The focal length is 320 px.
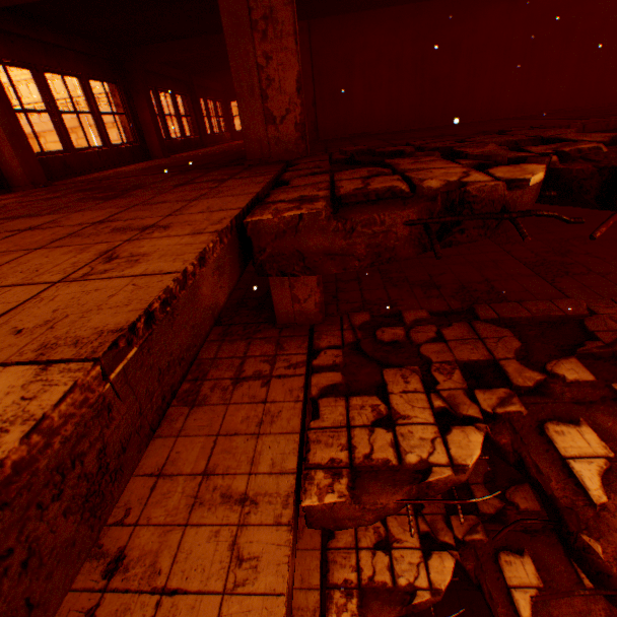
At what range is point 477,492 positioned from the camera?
628 centimetres

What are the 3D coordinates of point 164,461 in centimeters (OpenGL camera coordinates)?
(-180, -191, -407)

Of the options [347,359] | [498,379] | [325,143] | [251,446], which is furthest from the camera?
[325,143]

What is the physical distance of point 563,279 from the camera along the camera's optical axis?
694 centimetres

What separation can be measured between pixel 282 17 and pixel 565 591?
6.74m

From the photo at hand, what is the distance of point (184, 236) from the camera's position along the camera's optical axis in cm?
179

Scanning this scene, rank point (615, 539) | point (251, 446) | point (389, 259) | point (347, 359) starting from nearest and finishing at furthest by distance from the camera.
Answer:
point (389, 259), point (615, 539), point (251, 446), point (347, 359)

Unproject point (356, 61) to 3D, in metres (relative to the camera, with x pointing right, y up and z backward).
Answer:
(1.24, 6.35, -8.32)

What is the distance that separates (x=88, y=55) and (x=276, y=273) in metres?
9.19

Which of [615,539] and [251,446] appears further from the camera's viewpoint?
[251,446]

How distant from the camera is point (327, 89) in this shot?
28.4ft

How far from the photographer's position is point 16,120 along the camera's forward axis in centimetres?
517

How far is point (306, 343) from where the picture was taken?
5.92m

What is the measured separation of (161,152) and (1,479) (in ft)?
36.1

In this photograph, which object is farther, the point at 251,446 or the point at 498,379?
the point at 498,379

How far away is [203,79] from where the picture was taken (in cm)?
1420

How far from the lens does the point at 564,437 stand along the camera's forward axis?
3718mm

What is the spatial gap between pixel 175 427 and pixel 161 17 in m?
7.91

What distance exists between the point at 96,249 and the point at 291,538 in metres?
3.14

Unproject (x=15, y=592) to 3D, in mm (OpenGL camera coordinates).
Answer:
(-534, -517, -594)

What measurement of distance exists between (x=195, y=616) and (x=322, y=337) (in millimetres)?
4029

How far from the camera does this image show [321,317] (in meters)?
6.37

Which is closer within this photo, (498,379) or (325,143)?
(498,379)
